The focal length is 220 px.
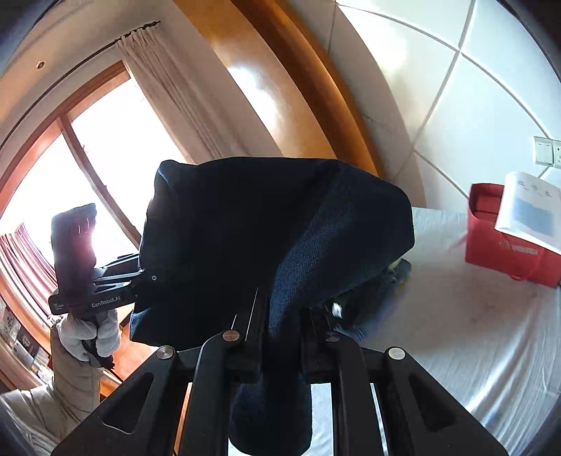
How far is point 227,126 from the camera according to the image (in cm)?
136.9

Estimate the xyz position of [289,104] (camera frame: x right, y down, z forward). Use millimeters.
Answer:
(37, -500, 698)

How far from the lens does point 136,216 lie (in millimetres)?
1379

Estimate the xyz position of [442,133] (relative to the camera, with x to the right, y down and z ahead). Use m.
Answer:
(0.516, -0.330, 0.479)

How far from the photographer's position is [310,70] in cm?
56.5

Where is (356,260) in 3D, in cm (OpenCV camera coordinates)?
(4.3, 1.2, 11.5)

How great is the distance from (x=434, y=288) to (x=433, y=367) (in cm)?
17.7

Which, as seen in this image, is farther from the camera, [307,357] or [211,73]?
[211,73]

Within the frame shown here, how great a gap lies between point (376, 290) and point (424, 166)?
1.775 feet

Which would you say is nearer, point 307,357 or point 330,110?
point 307,357

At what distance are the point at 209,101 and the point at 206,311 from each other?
5.164 ft

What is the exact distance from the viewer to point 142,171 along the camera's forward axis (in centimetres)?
133.4

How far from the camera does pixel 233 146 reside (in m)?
1.437

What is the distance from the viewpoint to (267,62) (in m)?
0.600

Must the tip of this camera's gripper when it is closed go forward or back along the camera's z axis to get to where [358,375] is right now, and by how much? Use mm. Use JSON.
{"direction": "back", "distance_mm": 73}

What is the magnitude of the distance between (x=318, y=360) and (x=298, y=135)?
2.800 ft

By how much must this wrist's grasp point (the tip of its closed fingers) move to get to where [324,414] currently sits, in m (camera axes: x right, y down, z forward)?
(0.086, 0.305, 0.178)

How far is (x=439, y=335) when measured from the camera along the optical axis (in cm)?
29.0

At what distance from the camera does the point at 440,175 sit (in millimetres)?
578

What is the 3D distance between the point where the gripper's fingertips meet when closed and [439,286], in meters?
0.425

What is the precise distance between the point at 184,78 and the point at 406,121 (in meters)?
1.460

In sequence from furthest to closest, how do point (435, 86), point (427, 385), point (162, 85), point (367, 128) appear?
point (162, 85) > point (367, 128) > point (435, 86) > point (427, 385)

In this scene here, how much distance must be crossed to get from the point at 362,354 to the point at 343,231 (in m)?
0.067

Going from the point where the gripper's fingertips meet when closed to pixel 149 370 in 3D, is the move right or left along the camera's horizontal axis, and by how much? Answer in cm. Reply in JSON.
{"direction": "left", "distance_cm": 4.6}

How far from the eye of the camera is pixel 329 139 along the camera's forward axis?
737 millimetres

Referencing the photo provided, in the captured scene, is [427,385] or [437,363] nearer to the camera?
[427,385]

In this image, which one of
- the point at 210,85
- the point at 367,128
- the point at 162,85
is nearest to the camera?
the point at 367,128
